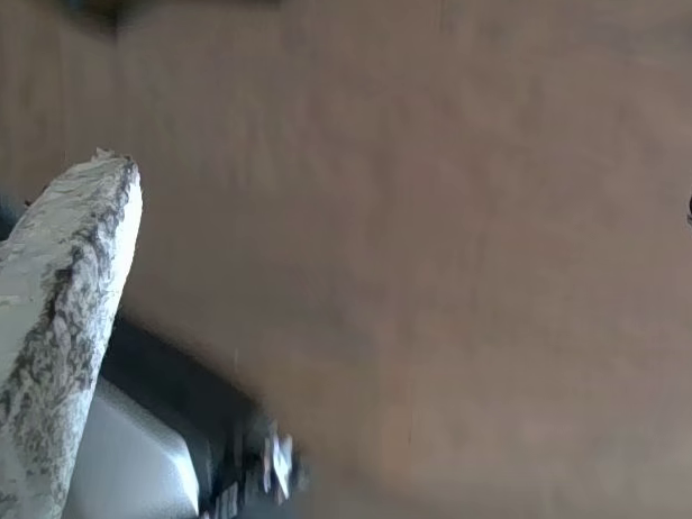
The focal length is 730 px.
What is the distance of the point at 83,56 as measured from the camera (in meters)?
0.569

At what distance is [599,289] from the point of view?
0.585 meters

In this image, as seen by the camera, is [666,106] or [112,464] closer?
[112,464]

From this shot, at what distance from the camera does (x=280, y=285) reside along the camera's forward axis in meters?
0.602

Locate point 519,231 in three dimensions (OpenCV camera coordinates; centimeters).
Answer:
(13.9, -2.2, 57.8)

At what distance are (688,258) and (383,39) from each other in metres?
0.299

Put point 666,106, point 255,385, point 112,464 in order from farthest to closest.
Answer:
point 255,385 → point 666,106 → point 112,464

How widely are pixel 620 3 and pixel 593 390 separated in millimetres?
311

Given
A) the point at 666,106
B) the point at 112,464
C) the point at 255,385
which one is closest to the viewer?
the point at 112,464

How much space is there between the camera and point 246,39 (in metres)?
0.558

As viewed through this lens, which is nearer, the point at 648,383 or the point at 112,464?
the point at 112,464

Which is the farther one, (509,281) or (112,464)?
(509,281)

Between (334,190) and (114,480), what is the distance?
280mm

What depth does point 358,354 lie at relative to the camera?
61.1 cm

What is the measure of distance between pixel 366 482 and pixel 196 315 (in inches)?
8.16

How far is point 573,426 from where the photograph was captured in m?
0.616

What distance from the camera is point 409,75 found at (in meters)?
0.556

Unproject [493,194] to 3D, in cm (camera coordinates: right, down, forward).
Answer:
(11.8, -5.1, 57.2)

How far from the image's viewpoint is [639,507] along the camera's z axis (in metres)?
0.635

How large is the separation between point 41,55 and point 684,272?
0.541 m

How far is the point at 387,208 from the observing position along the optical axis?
581 millimetres

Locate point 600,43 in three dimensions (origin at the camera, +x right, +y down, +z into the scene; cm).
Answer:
(19.4, -16.4, 54.0)

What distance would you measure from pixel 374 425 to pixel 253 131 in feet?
0.871
